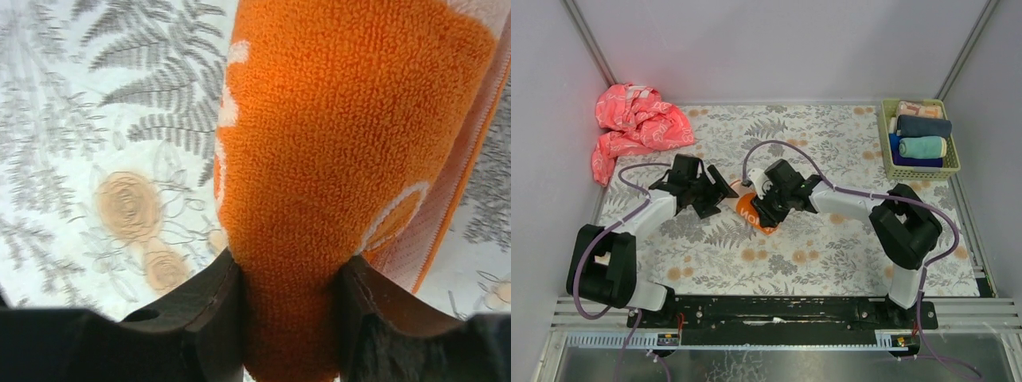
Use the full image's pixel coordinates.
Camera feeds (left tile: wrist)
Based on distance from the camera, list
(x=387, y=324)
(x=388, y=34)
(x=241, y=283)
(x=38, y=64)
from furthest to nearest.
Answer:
1. (x=38, y=64)
2. (x=241, y=283)
3. (x=388, y=34)
4. (x=387, y=324)

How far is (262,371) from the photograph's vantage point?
0.116m

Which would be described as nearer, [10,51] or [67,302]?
[10,51]

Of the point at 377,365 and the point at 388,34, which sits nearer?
the point at 377,365

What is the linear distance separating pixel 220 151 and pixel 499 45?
0.326ft

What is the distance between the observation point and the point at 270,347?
0.372 feet

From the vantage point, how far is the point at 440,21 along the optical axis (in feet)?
0.288

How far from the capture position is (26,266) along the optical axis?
0.244 metres

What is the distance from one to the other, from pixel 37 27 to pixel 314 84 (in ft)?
0.593

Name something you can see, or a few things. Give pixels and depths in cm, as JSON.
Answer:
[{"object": "terry cloth", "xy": [340, 115], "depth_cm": 9.2}]

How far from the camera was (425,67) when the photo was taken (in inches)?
3.56

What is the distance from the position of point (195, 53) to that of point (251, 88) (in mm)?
98

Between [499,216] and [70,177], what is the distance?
0.218 metres

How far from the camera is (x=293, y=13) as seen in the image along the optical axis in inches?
3.60

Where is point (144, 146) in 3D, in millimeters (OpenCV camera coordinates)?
(-56, -23, 203)

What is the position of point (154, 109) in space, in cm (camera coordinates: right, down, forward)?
(-4.9, -4.1, 19.7)

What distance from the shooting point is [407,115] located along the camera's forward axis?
0.093 metres

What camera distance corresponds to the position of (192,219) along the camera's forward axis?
0.203 meters
